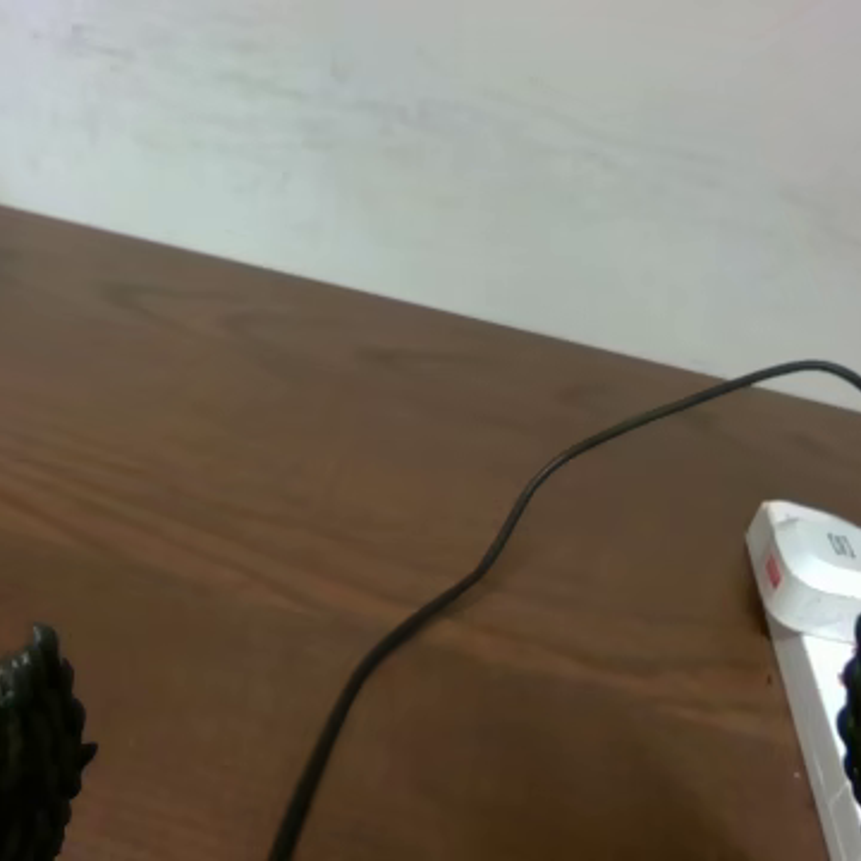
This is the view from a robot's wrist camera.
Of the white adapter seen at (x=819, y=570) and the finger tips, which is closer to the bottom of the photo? the finger tips
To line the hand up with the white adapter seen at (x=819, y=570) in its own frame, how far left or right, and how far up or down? right by 6.0 inches and down by 4.6 inches
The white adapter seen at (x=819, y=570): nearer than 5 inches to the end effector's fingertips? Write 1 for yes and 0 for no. 0
